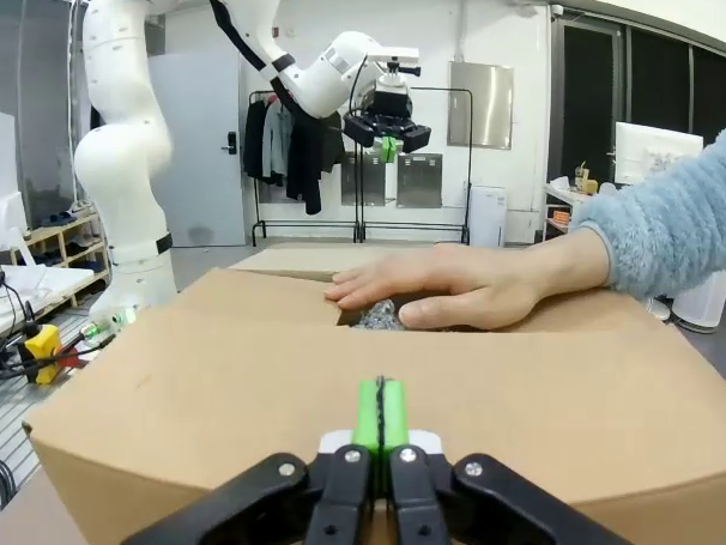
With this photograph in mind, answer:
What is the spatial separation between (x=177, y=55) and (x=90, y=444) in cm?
389.6

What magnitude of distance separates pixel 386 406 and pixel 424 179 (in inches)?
134.98

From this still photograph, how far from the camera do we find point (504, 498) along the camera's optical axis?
80mm

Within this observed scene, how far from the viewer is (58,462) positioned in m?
0.134

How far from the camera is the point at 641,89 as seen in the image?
116.16 inches

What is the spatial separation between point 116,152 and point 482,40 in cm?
322.4

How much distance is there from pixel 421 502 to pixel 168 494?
0.307 feet

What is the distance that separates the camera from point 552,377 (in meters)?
0.165

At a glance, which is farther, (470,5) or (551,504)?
(470,5)

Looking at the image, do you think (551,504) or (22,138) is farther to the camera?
(22,138)

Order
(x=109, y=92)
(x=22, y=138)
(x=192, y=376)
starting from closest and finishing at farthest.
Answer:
(x=192, y=376) → (x=109, y=92) → (x=22, y=138)

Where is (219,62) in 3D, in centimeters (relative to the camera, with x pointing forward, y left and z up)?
(318.8, 116.4, 174.4)

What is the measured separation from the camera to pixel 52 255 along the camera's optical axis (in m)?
2.329

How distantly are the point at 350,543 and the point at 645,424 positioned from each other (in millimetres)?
123

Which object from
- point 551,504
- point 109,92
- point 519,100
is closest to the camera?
point 551,504

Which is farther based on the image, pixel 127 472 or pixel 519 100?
pixel 519 100

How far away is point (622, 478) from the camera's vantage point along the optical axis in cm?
11.4

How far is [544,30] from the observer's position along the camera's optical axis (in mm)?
2908

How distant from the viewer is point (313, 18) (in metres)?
3.076

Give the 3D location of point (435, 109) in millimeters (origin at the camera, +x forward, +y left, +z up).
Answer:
(3223, -571, 1274)

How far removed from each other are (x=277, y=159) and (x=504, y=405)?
126.62 inches

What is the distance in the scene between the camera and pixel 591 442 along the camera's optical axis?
128 mm

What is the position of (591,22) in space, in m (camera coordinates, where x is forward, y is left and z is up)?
(2.845, -1.909, 2.088)
